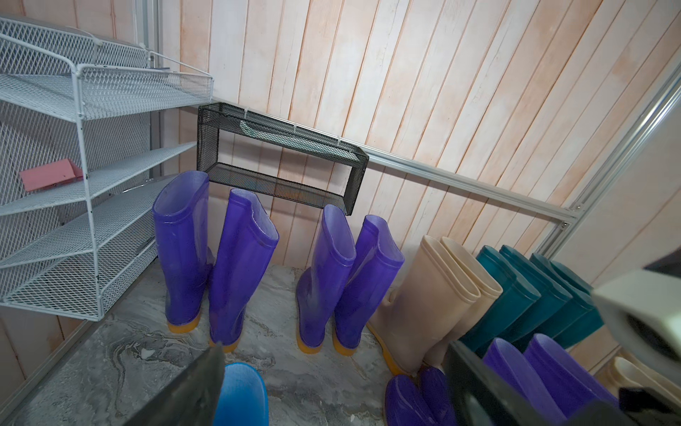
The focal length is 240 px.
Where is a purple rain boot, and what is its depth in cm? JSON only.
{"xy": [379, 259], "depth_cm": 40.5}
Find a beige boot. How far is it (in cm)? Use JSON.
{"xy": [417, 315], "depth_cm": 46.6}
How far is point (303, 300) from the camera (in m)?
0.554
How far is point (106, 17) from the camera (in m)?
0.397
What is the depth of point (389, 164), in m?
0.603
